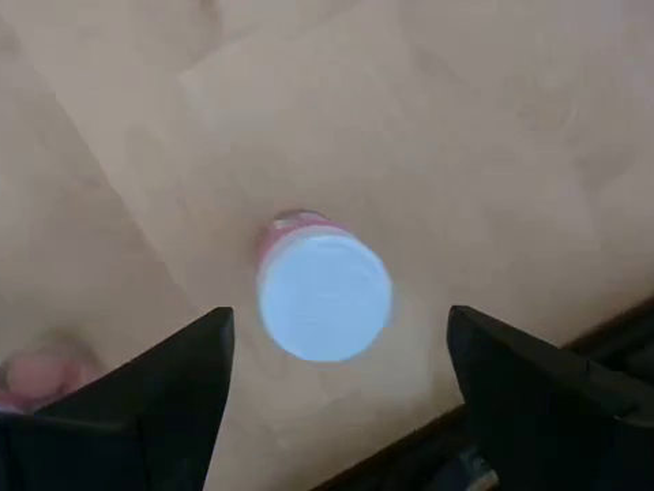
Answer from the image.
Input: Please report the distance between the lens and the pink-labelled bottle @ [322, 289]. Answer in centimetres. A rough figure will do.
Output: Looks like 13 centimetres.
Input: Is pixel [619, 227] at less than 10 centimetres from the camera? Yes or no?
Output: no
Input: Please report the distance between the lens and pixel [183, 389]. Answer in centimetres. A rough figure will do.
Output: That's 7 centimetres.
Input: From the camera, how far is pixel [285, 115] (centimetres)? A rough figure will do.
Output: Roughly 19 centimetres from the viewpoint.
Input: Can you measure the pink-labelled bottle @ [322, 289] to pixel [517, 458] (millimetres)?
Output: Around 65 millimetres.
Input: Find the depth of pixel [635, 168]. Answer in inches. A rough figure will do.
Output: The depth is 9 inches.
